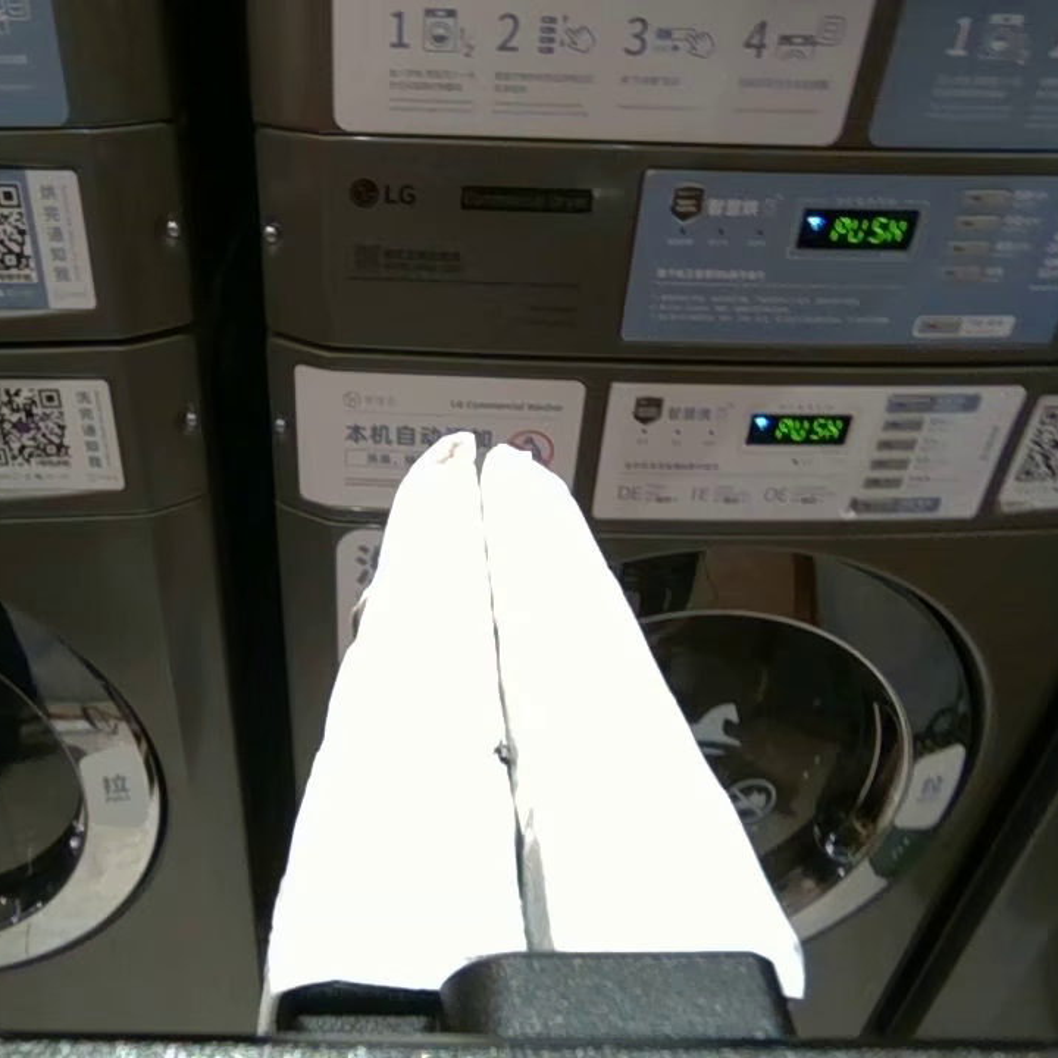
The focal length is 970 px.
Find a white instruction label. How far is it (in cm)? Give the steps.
Position in the image: (666, 71)
Edges: (334, 72), (855, 72)
Size in pixels = 855 - 334 = 521 px
Physical size ~ 28.4 cm
Depth = focal length * physical size / size in pixels = 970 * 28.4 / 521 = 52.9 cm
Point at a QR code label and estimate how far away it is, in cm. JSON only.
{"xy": [40, 420], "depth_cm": 65.7}
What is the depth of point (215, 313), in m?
0.670
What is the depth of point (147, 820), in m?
0.892
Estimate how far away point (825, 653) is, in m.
0.787
